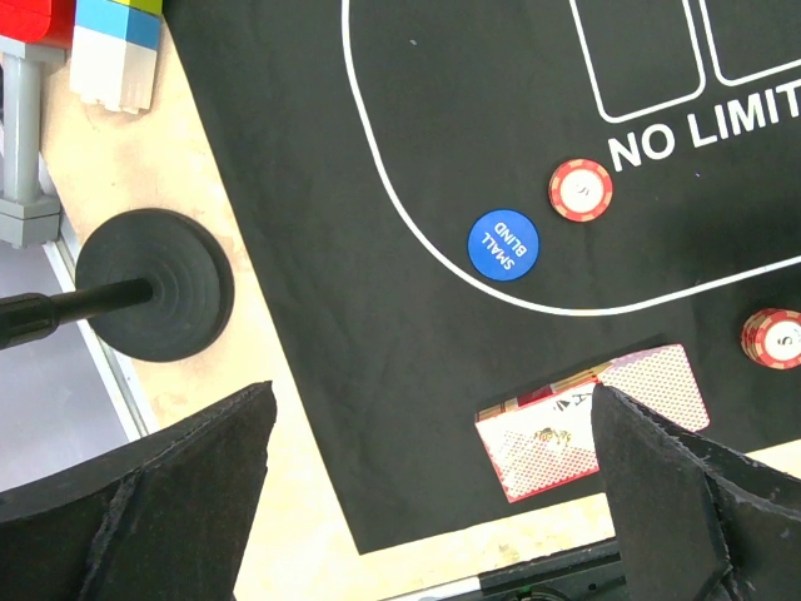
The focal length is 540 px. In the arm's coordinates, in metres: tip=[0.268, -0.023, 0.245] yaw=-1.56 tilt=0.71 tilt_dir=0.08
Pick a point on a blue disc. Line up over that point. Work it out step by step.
Blue disc: pixel (502, 238)
Going straight down, the gripper lands at: (467, 296)
Error right in the image ~ 0.023 m
Error up in the image ~ 0.041 m
Image right, in the arm's axes = (cos(yaw), sin(yaw)) = (cos(-1.56), sin(-1.56)) = (0.011, -1.000)
Image up, in the arm's axes = (-sin(yaw), cos(yaw)) = (1.000, 0.011)
Move = error right * image right + error up * image up = 0.023 * (0.011, -1.000) + 0.041 * (1.000, 0.011) = (0.041, -0.023) m
Target = tip + move = (0.268, -0.023) + (0.041, -0.023) = (0.309, -0.046) m
Distance to move = sqrt(0.041**2 + (-0.023)**2) = 0.047 m
Lined up before the move (within 0.02 m)? 0.047 >= 0.02, so no
